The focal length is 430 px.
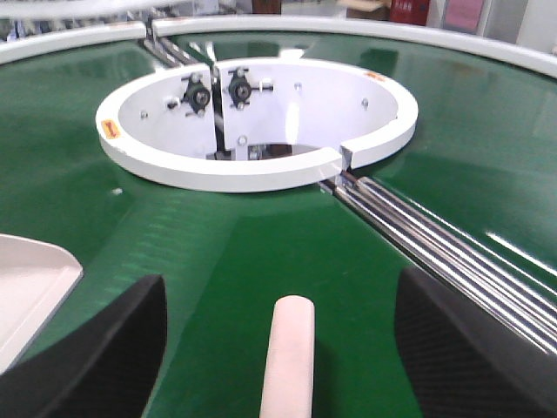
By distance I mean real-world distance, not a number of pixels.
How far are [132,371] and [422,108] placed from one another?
980mm

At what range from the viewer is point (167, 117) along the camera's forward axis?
1.026 m

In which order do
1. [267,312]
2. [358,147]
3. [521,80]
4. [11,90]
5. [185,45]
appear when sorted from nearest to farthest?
[267,312] → [358,147] → [11,90] → [521,80] → [185,45]

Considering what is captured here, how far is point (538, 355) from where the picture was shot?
77 millimetres

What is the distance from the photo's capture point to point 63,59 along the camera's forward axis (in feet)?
4.119

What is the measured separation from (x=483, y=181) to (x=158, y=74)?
0.733 meters

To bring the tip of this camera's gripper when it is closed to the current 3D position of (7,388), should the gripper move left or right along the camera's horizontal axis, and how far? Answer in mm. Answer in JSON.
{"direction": "left", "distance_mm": 42}

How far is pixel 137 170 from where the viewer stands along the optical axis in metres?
0.692

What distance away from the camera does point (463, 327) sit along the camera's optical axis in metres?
0.086

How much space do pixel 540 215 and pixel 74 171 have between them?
721mm

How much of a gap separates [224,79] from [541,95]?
2.522ft

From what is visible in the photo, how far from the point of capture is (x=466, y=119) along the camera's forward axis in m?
0.920

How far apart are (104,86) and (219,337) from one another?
2.728 ft

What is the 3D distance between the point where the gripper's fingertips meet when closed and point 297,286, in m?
0.389

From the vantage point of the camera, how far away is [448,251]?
55.8 centimetres

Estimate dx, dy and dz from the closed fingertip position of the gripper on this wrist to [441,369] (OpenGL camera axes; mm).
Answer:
(35, -8, 27)

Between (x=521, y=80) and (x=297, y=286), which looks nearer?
(x=297, y=286)

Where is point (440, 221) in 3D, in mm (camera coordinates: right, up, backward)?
(228, -39, -614)

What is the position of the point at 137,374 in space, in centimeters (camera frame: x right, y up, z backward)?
(-3.2, -4.1, -9.9)

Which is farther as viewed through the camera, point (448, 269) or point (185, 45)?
point (185, 45)

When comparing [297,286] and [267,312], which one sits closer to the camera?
[267,312]

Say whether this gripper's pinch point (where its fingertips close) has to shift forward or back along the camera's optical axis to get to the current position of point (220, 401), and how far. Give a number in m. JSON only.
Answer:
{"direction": "forward", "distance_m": 0.264}

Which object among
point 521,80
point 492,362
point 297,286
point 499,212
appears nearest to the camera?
point 492,362

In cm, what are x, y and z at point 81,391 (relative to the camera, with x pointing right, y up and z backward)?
(-3.2, -3.2, -7.1)

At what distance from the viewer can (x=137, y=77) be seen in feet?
3.703

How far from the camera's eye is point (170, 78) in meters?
1.017

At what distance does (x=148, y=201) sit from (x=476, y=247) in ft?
1.511
